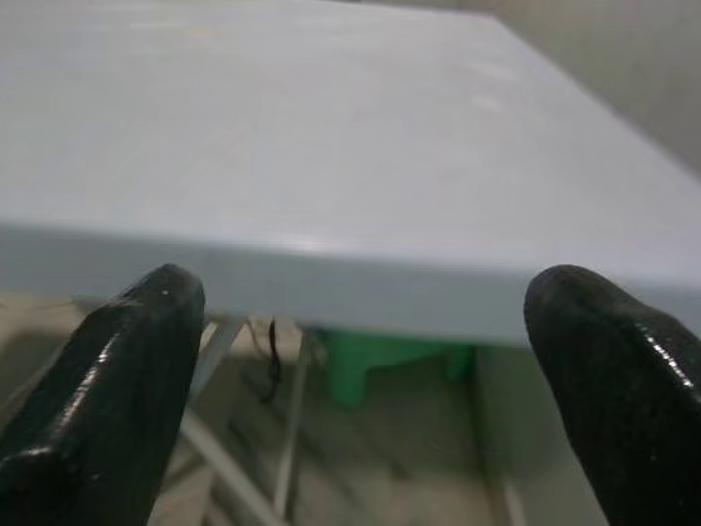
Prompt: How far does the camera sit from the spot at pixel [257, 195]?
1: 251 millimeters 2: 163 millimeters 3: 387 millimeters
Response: 1: 251 millimeters

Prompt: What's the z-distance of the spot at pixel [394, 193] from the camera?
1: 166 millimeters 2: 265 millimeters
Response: 2: 265 millimeters

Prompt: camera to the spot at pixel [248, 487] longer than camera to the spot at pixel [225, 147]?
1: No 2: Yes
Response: 2: Yes

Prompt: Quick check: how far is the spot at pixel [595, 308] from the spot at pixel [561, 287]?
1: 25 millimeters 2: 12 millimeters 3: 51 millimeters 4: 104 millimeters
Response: 2: 12 millimeters

